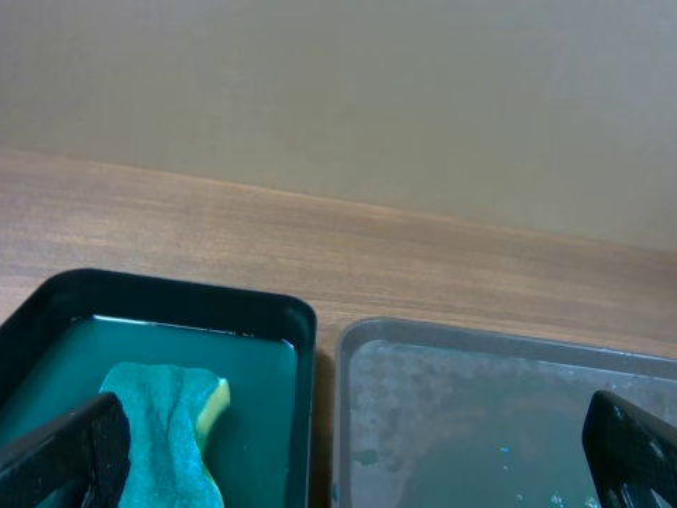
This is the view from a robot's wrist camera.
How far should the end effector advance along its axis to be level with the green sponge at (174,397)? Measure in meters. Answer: 0.125
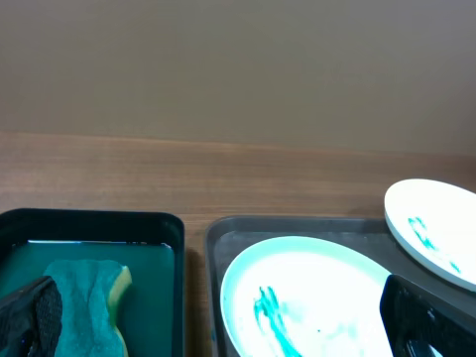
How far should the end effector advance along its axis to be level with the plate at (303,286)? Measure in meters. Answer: 0.177
